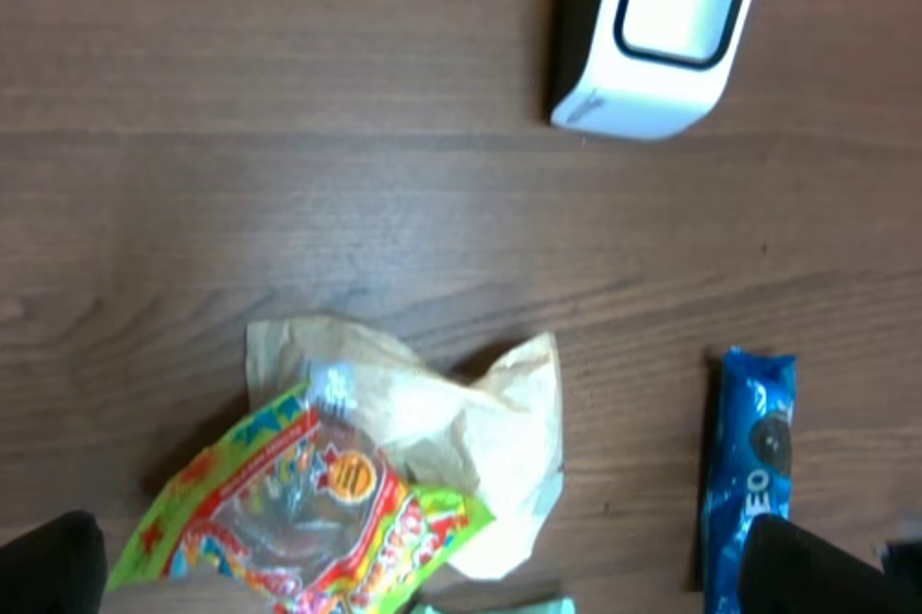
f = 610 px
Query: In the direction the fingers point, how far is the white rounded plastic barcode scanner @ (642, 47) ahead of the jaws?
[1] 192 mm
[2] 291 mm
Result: [2]
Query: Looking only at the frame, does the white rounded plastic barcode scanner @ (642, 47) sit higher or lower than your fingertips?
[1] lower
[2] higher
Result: [2]
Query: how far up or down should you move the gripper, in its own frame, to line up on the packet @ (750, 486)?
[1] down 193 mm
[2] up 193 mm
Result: [1]
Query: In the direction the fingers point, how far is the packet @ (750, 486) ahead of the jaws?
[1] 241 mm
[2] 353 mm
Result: [1]
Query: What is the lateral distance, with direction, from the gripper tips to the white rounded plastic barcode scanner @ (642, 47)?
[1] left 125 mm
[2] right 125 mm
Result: [2]
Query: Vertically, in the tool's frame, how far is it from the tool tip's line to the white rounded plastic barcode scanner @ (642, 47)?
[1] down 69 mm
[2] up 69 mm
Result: [2]
